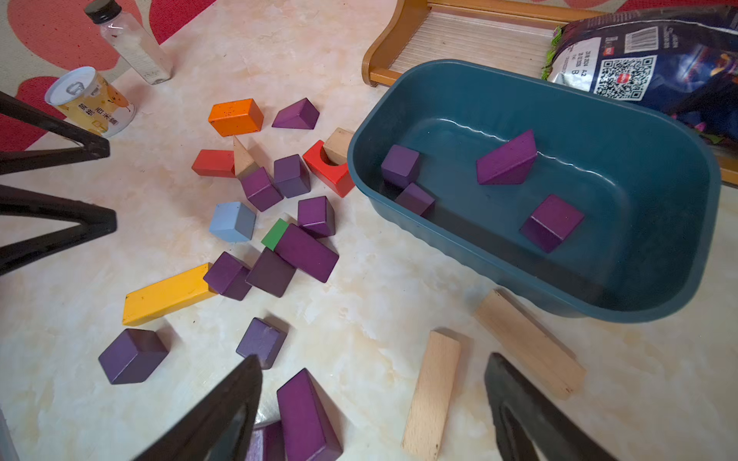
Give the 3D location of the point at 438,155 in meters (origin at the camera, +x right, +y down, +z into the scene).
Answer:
(0.076, -0.069, 0.287)

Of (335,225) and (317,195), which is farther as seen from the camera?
(317,195)

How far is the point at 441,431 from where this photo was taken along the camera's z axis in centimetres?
17.7

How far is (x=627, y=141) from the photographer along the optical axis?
0.213 metres

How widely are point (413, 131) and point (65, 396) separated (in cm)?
42.7

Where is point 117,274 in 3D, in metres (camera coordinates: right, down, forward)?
(-0.289, 0.056, 0.295)

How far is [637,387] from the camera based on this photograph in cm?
17.9

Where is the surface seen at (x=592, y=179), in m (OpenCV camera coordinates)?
(0.210, -0.037, 0.244)

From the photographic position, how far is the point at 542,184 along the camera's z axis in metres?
0.251

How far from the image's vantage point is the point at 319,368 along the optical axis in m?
0.220

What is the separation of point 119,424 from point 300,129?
33.0cm

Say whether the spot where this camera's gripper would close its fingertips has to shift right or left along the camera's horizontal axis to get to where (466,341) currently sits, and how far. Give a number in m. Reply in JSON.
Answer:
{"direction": "right", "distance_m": 0.077}

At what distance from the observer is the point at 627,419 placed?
0.174 m

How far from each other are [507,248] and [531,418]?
7.04 inches

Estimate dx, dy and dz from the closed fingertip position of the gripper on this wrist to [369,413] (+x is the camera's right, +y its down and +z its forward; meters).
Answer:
(-0.002, 0.088, 0.105)

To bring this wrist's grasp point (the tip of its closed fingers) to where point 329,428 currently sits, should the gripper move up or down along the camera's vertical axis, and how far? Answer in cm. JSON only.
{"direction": "down", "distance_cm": 9.5}

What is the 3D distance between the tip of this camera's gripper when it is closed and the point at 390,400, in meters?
0.133

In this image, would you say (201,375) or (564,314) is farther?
(201,375)

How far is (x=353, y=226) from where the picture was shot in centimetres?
27.2

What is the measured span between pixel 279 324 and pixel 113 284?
21.2 cm

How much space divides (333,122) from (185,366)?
29.4 cm

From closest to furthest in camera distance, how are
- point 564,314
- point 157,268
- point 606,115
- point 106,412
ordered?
point 564,314
point 606,115
point 106,412
point 157,268

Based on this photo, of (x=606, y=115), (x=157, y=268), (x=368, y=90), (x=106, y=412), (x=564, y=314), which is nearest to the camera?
(x=564, y=314)

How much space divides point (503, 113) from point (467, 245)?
0.160m

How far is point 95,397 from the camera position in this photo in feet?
0.787

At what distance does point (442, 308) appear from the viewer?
0.223m

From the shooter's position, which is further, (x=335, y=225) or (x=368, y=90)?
(x=368, y=90)
